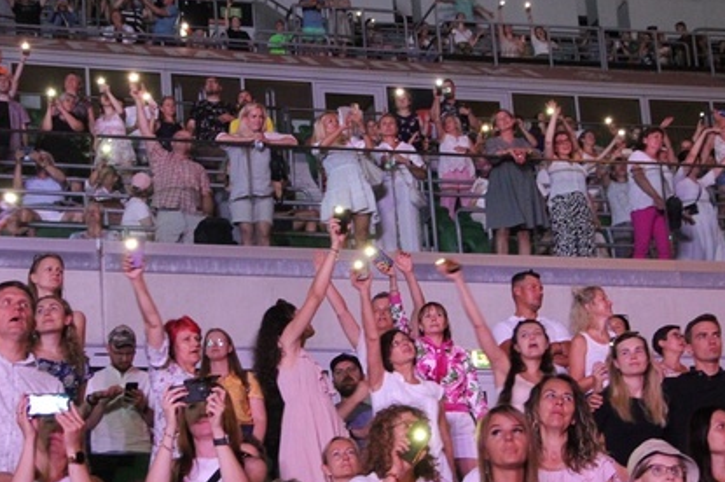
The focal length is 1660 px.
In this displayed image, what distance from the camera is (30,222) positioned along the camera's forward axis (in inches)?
481

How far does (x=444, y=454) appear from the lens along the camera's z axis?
328 inches

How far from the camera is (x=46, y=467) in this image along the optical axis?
21.4 feet

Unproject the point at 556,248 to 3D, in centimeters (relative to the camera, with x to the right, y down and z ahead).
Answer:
(158, 6, 1352)

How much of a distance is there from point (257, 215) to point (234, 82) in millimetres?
6949

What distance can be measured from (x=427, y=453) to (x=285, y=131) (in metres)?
10.3

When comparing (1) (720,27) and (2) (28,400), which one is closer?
(2) (28,400)

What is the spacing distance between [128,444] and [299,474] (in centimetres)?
120

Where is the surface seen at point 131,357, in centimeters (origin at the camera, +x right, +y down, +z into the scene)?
(-138, 70, 994)

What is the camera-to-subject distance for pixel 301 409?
29.2ft

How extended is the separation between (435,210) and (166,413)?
23.1 feet

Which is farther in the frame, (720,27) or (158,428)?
(720,27)

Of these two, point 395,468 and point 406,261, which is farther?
point 406,261

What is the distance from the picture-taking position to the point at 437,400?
28.0ft

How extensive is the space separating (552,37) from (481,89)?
229 cm

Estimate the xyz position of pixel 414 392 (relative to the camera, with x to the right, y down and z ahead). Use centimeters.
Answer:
(27, 77, 845)

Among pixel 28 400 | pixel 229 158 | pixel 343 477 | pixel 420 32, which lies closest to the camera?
pixel 28 400

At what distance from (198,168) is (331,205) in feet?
3.50

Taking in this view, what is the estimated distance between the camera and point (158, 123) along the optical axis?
13.9m

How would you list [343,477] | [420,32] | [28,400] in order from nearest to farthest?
[28,400] → [343,477] → [420,32]

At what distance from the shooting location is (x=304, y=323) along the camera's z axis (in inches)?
359

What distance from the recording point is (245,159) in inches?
502

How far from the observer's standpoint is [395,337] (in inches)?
340
